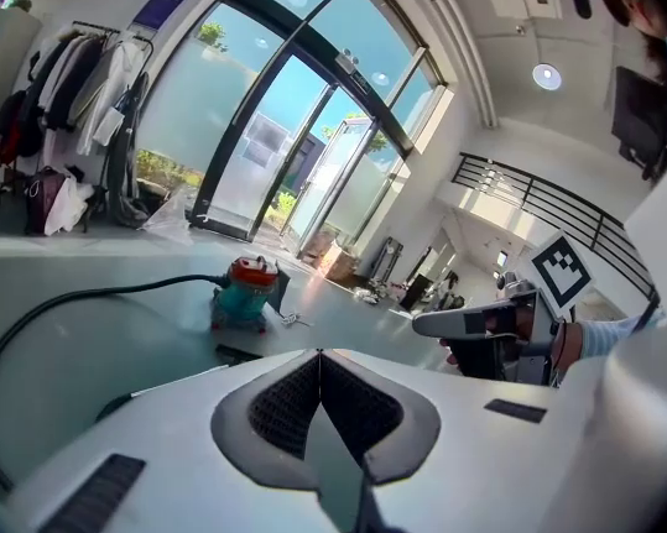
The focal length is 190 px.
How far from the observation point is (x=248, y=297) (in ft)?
3.301

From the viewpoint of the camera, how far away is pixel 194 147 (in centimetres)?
144.2

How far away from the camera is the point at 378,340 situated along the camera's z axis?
78.39 inches

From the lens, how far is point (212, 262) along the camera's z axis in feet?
4.937

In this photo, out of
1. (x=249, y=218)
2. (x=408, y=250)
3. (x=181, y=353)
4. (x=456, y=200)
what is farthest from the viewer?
(x=408, y=250)

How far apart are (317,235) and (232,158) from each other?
1628mm

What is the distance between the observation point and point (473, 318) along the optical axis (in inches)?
5.86

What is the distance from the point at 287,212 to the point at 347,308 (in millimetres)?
1843

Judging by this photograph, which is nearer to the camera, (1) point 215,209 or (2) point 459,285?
(1) point 215,209

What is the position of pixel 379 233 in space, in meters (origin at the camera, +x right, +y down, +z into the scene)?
(0.817, -0.590, 3.276)

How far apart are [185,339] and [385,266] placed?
11.493 ft

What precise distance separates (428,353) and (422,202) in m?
2.768

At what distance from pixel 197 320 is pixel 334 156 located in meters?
2.852

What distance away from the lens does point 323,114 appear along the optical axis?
2.086 metres

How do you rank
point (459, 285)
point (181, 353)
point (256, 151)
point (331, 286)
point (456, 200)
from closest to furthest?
point (181, 353)
point (256, 151)
point (331, 286)
point (456, 200)
point (459, 285)

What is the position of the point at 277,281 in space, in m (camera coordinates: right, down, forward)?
(-0.390, 0.107, 1.278)

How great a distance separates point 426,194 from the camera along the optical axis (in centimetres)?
345.9

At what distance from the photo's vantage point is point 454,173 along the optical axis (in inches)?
136.51

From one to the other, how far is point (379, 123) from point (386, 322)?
9.617 ft

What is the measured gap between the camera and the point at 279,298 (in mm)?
1245

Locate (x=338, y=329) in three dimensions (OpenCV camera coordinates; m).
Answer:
(0.052, 0.607, 1.759)

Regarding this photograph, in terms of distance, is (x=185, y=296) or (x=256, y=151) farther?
(x=256, y=151)

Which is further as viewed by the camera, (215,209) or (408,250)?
(408,250)
